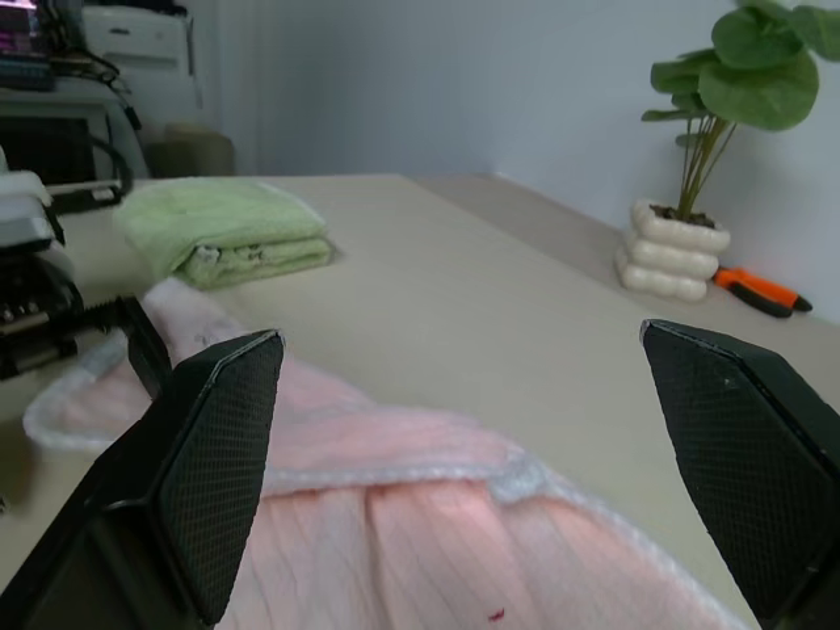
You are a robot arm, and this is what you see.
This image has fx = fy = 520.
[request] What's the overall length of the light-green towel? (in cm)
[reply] ~16.4cm
